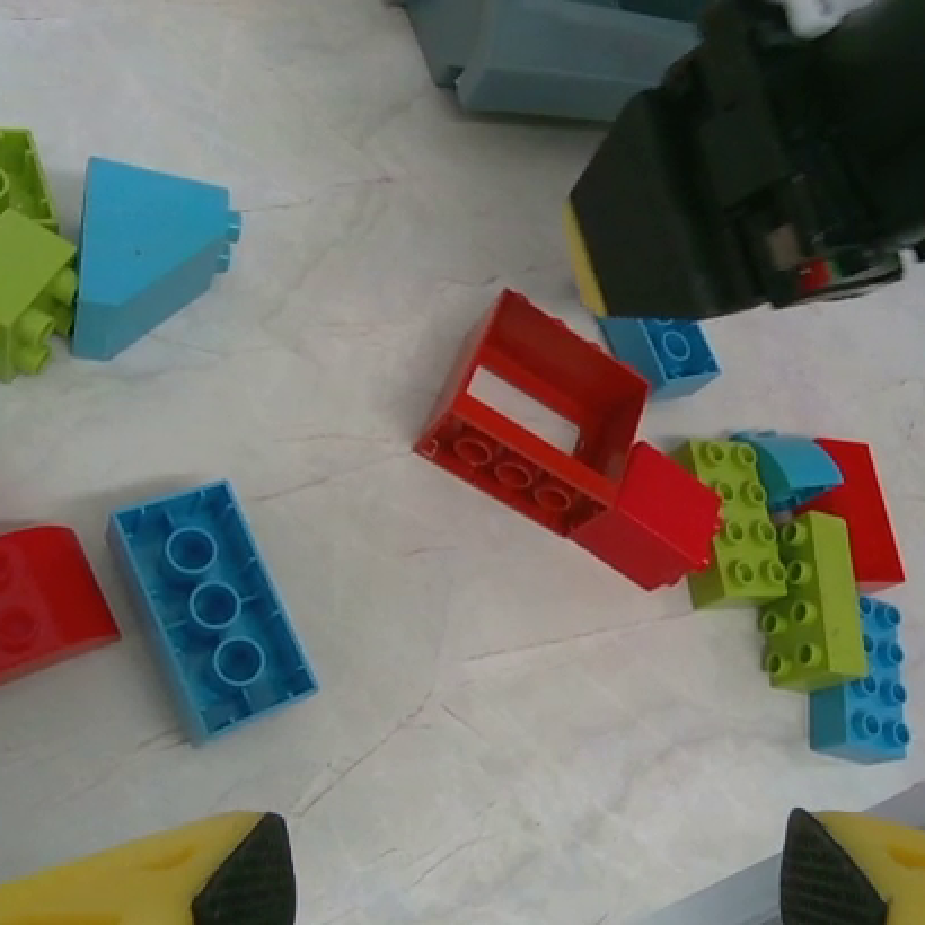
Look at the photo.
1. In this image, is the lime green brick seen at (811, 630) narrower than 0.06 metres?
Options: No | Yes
Yes
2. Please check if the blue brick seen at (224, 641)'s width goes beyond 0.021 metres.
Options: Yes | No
Yes
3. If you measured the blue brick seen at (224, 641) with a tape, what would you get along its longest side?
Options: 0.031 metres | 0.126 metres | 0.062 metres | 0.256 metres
0.062 metres
